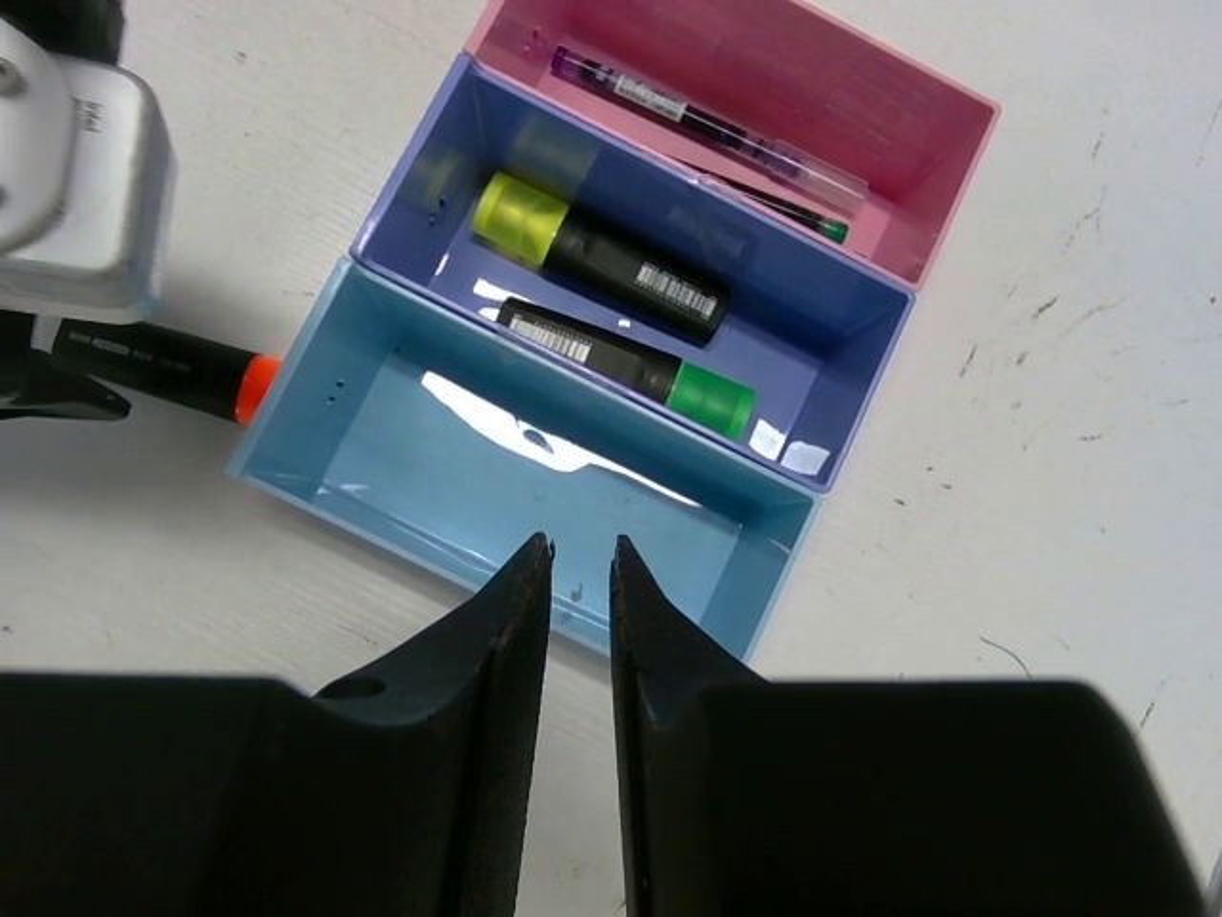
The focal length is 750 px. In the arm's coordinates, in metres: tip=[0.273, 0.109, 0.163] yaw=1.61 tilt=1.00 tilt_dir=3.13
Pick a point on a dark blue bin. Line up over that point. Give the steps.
Dark blue bin: at (821, 363)
Where the gripper would land: (564, 550)
Offset right in the image: about 0.104 m
Offset up in the image: about 0.077 m
Image right, in the arm's axes = (cos(yaw), sin(yaw)) = (cos(1.61), sin(1.61)) = (-0.039, 0.999)
Image up, in the arm's axes = (-sin(yaw), cos(yaw)) = (-0.999, -0.039)
Move = offset right * image right + offset up * image up = 0.104 * (-0.039, 0.999) + 0.077 * (-0.999, -0.039) = (-0.081, 0.101) m
Goal = tip + move = (0.273, 0.109) + (-0.081, 0.101) = (0.192, 0.210) m
Length of the move = sqrt((-0.081)^2 + 0.101^2) = 0.129 m
Already lined up (within 0.02 m)? 0.129 >= 0.02, so no
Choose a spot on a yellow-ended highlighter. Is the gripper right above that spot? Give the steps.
Yellow-ended highlighter: at (573, 239)
Where the gripper would land: (564, 550)
Offset right in the image: about 0.002 m
Offset up in the image: about 0.120 m
Image right, in the arm's axes = (cos(yaw), sin(yaw)) = (cos(1.61), sin(1.61)) = (-0.039, 0.999)
Image up, in the arm's axes = (-sin(yaw), cos(yaw)) = (-0.999, -0.039)
Move = offset right * image right + offset up * image up = 0.002 * (-0.039, 0.999) + 0.120 * (-0.999, -0.039) = (-0.120, -0.003) m
Goal = tip + move = (0.273, 0.109) + (-0.120, -0.003) = (0.153, 0.106) m
Length of the move = sqrt((-0.120)^2 + (-0.003)^2) = 0.120 m
Lined up (within 0.02 m)? 0.120 >= 0.02, so no
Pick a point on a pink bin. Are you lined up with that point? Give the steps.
Pink bin: at (917, 153)
Where the gripper would land: (564, 550)
Offset right in the image: about 0.133 m
Offset up in the image: about 0.153 m
Image right, in the arm's axes = (cos(yaw), sin(yaw)) = (cos(1.61), sin(1.61)) = (-0.039, 0.999)
Image up, in the arm's axes = (-sin(yaw), cos(yaw)) = (-0.999, -0.039)
Move = offset right * image right + offset up * image up = 0.133 * (-0.039, 0.999) + 0.153 * (-0.999, -0.039) = (-0.158, 0.127) m
Goal = tip + move = (0.273, 0.109) + (-0.158, 0.127) = (0.115, 0.236) m
Length of the move = sqrt((-0.158)^2 + 0.127^2) = 0.203 m
Lined up (within 0.02 m)? 0.203 >= 0.02, so no
